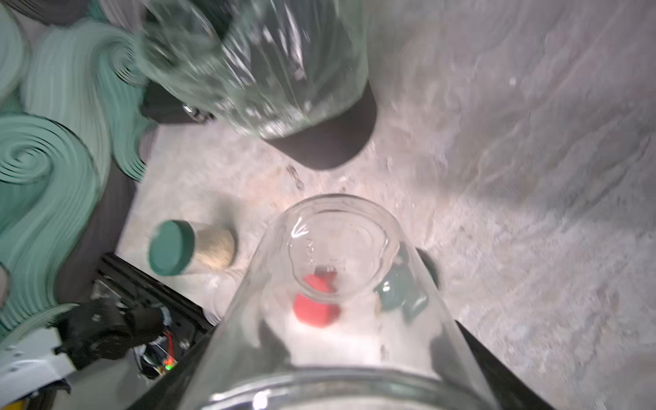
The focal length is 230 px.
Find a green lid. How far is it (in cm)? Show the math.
Location: (172, 244)
Opposite edges: (150, 248), (193, 248)
Apparent size = 193 − 150 = 43 px
True size ≈ 6.7 cm
Depth = focal length × true size ÷ apparent size = 230 × 6.7 ÷ 43 = 35.8 cm
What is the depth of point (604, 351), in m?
0.240
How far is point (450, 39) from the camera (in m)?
0.365
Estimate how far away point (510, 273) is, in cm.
28.0
